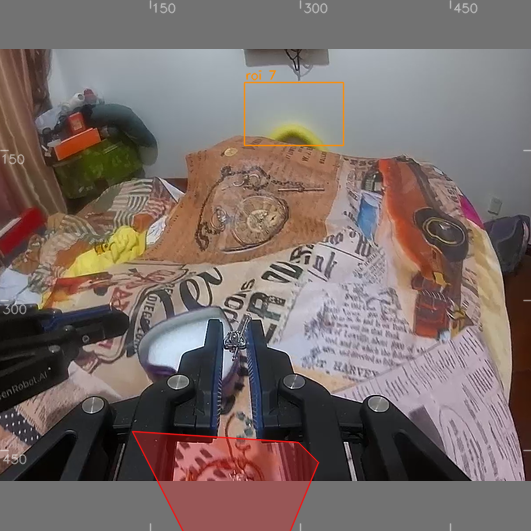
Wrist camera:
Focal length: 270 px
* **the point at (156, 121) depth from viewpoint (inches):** 57
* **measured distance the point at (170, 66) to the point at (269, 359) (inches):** 66
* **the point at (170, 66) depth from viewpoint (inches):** 47
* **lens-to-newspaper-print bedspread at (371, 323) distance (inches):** 11
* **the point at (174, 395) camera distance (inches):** 3
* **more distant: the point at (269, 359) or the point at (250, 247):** point at (250, 247)
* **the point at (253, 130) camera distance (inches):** 54
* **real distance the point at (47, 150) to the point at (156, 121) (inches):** 29
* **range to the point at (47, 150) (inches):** 47
